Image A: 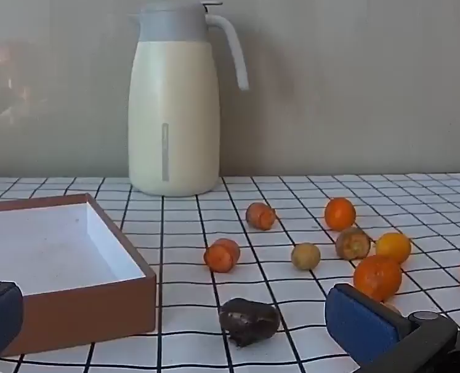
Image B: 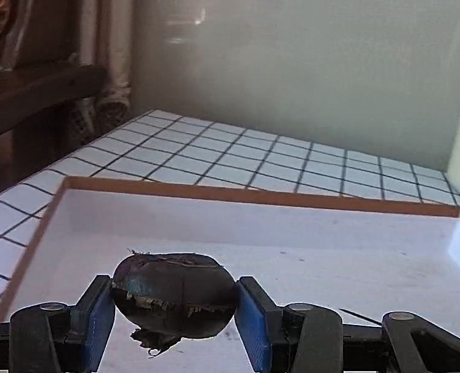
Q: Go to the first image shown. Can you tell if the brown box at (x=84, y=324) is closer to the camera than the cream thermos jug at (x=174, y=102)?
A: Yes
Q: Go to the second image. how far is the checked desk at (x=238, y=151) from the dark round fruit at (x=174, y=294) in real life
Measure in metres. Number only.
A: 0.440
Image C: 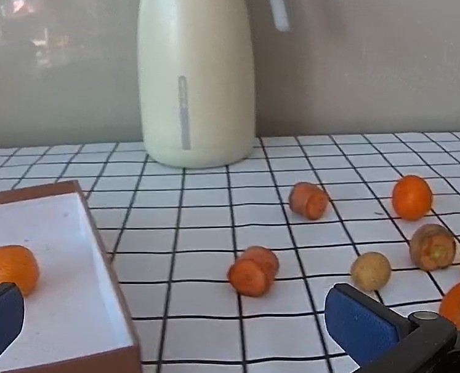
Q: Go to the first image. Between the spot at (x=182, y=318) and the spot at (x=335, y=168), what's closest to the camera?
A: spot at (x=182, y=318)
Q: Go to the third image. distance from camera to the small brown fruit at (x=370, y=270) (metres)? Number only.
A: 0.296
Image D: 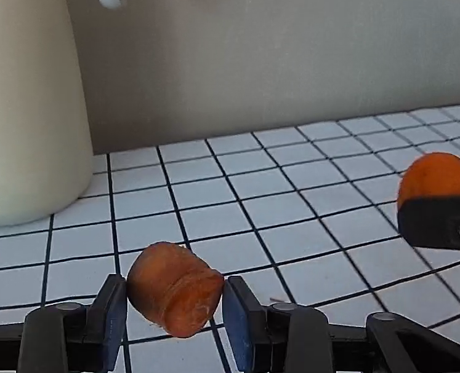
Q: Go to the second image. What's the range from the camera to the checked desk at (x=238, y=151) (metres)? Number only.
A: 0.564
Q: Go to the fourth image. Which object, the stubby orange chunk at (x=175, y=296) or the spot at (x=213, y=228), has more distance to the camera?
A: spot at (x=213, y=228)
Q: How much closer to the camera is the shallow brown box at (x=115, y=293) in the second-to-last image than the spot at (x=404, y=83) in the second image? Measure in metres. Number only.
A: 0.380
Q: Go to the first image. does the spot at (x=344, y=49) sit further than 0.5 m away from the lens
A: Yes
